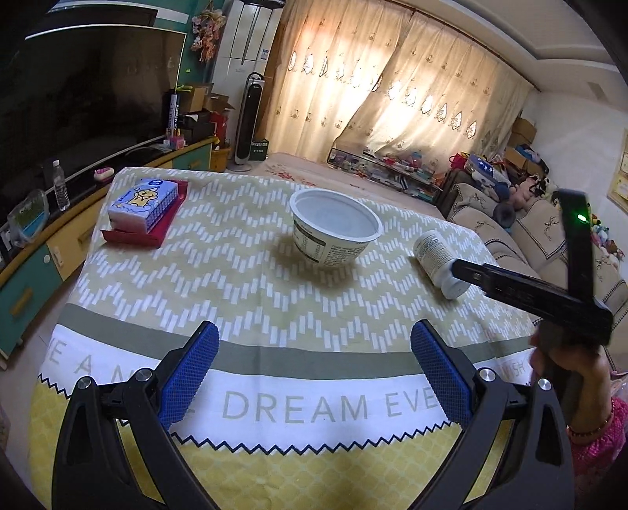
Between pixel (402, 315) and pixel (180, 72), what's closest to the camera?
Pixel (402, 315).

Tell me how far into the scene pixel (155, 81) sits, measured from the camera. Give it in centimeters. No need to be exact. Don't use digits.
One hundred three centimetres.

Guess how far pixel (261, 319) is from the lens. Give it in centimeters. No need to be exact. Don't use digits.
Eighteen centimetres.

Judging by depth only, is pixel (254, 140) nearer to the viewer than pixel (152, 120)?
No.

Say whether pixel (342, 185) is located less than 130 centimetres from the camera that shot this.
No.

